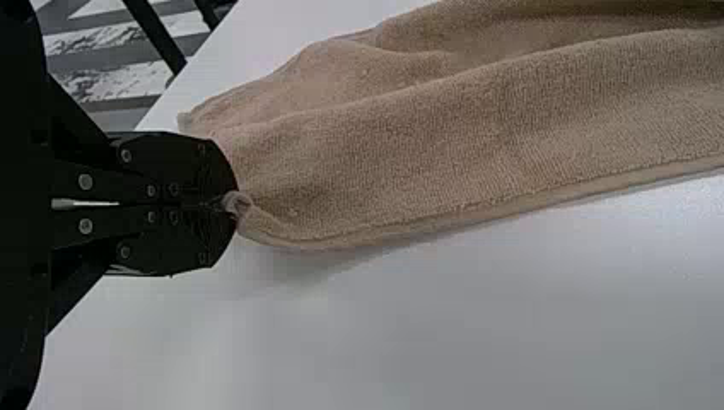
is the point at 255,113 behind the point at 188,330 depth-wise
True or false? true
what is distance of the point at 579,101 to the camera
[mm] 226 millimeters
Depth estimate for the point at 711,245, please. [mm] 175 millimeters
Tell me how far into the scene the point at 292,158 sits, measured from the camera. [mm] 239 millimeters
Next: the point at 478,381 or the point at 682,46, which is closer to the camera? the point at 478,381
